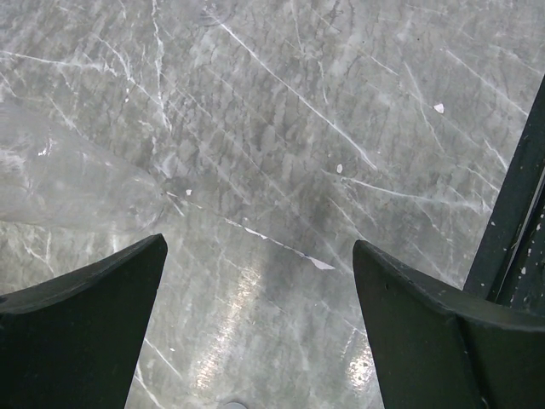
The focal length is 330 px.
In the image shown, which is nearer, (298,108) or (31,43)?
(298,108)

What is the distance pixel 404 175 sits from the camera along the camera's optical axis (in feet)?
0.970

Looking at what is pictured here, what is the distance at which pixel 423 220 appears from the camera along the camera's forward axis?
28.8 centimetres

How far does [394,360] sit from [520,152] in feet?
0.902

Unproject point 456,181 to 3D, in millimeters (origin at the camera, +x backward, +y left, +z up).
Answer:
(-290, -162, 22)

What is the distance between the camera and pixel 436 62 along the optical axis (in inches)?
12.16

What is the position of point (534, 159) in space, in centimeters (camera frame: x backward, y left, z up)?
(-28.8, -23.0, 4.1)

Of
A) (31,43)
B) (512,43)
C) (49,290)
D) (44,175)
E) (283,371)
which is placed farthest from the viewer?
(31,43)

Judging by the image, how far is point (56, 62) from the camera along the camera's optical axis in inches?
14.13

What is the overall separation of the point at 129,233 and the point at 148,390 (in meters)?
0.141

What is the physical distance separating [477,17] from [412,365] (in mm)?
349

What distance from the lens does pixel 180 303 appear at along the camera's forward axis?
11.84 inches

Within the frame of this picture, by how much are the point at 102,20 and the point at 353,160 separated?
1.023 feet

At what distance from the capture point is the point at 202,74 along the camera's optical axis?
33.6 centimetres

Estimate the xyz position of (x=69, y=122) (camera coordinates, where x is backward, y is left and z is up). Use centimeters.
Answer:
(-34.5, 21.1, 8.8)

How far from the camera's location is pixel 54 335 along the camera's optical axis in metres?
0.074

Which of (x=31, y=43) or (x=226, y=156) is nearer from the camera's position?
(x=226, y=156)

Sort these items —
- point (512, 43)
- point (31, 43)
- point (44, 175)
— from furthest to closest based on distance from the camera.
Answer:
point (31, 43) → point (512, 43) → point (44, 175)

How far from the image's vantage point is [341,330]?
28.1 cm

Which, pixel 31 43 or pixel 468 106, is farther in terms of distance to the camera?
pixel 31 43

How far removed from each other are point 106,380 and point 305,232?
0.216 meters

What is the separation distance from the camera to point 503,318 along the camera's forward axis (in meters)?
0.067

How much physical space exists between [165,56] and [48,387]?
33.9 centimetres
